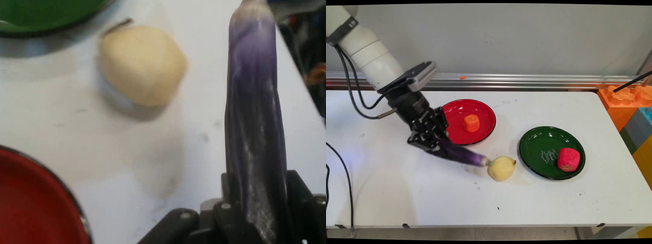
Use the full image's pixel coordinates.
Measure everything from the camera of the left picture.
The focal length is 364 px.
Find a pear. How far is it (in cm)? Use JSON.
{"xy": [142, 63], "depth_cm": 34.3}
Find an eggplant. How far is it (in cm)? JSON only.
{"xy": [257, 131], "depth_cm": 17.4}
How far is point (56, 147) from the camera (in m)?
0.36
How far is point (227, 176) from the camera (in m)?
0.18
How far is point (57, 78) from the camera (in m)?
0.38
